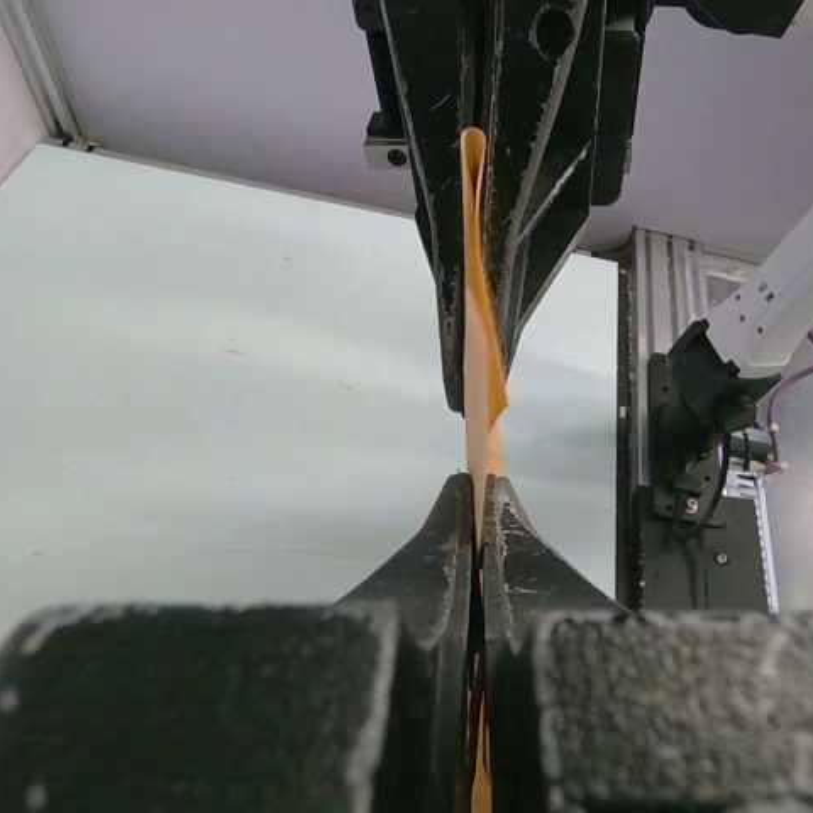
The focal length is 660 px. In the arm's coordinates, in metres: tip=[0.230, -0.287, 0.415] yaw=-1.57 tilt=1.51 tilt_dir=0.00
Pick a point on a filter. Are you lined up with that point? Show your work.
Filter: at (483, 348)
Spot straight below the gripper: (409, 761)
Gap right in the picture: about -0.003 m
Gap up in the picture: about 0.015 m
Picture right, in the arm's axes = (cos(yaw), sin(yaw)) = (cos(-1.57), sin(-1.57)) = (0.001, -1.000)
Picture up, in the arm's axes = (-sin(yaw), cos(yaw)) = (1.000, 0.001)
Move = gap right * picture right + gap up * picture up = -0.003 * (0.001, -1.000) + 0.015 * (1.000, 0.001) = (0.015, 0.003) m
New position = tip + move = (0.230, -0.287) + (0.015, 0.003) = (0.245, -0.284) m
Length of the move = sqrt(0.015^2 + 0.003^2) = 0.015 m
Lined up (within 0.02 m)? 0.015 < 0.02, so yes
